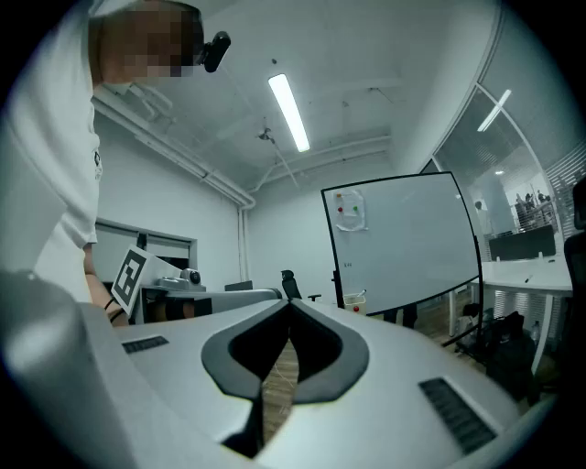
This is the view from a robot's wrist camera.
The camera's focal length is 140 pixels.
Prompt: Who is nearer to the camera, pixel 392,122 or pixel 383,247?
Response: pixel 383,247

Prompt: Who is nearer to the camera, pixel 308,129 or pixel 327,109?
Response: pixel 327,109

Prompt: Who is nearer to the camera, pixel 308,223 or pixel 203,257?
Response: pixel 203,257

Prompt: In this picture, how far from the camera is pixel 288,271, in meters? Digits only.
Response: 2.33

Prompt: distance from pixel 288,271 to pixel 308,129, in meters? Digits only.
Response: 2.71

